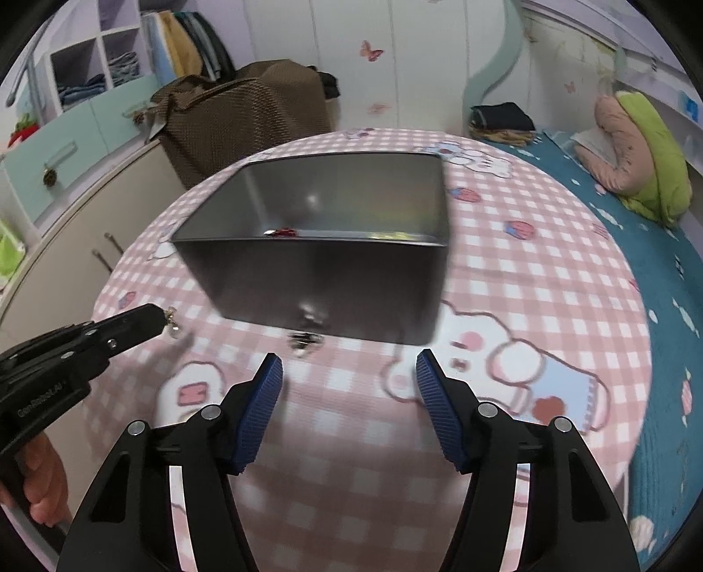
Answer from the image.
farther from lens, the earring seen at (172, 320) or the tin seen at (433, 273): The earring
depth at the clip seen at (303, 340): 15 centimetres
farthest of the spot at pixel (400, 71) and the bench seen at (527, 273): The spot at pixel (400, 71)
